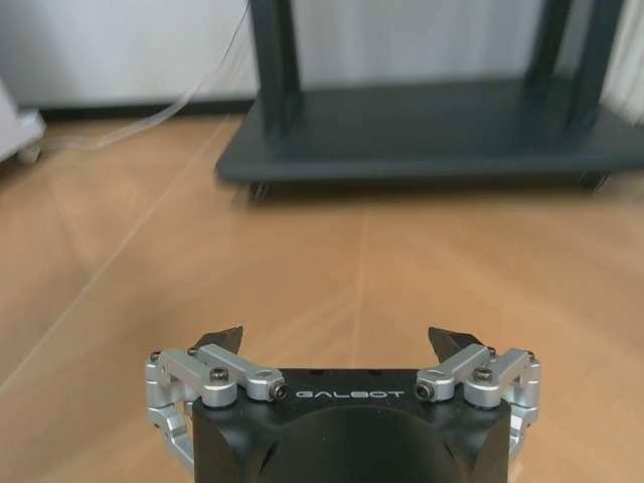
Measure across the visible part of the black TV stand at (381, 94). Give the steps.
Actual span ≈ 55.0 cm
Edge pixels: (260, 94), (600, 94)
Span in the image = 600 - 260 = 340 px
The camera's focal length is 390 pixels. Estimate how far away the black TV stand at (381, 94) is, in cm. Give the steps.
Depth = focal length * actual span / span in the image = 390 * 55.0 / 340 = 63.1 cm
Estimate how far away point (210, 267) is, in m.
0.57
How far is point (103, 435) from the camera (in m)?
0.39
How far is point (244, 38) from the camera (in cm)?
94.4
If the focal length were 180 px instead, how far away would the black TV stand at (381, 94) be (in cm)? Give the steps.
Depth = focal length * actual span / span in the image = 180 * 55.0 / 340 = 29.1 cm
